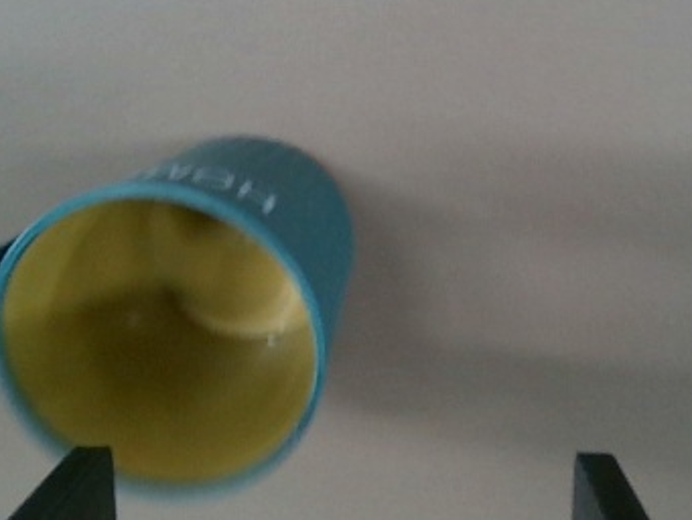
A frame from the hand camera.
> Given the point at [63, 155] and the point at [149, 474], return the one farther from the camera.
point at [63, 155]
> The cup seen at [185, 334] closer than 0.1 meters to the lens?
No
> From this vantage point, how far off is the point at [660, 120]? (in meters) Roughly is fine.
0.26
